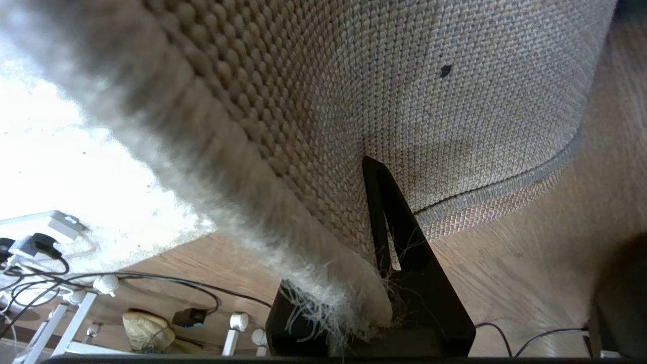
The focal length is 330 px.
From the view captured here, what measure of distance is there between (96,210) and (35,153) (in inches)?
4.91

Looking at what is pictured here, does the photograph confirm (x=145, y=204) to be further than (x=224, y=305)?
No

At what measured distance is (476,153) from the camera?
0.16 m

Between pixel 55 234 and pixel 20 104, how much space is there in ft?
0.91

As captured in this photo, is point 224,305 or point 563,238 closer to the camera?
point 563,238

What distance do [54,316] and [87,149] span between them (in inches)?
31.70

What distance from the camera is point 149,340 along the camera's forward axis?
1061mm

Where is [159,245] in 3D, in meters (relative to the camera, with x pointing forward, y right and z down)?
(0.581, -0.294, 0.106)

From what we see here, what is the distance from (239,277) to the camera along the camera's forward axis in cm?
67.6

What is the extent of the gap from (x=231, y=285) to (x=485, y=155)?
0.66 metres

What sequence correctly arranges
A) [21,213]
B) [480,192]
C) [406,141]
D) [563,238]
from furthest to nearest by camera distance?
[21,213], [563,238], [480,192], [406,141]

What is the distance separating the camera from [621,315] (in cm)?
46.8

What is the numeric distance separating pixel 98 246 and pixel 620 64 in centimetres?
77.4

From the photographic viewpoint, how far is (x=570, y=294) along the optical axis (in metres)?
0.57

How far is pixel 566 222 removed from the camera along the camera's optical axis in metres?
0.43

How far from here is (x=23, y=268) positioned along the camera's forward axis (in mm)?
695

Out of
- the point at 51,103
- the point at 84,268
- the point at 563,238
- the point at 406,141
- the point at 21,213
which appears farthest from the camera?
the point at 84,268

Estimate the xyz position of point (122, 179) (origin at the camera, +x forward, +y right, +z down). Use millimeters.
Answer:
(429, -266, -8)

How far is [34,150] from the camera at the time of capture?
40.1 cm

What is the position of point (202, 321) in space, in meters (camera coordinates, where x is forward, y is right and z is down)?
(0.954, -0.357, 0.396)

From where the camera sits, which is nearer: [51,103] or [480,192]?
[480,192]

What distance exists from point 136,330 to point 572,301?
3.808 ft

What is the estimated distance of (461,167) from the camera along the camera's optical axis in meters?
0.16
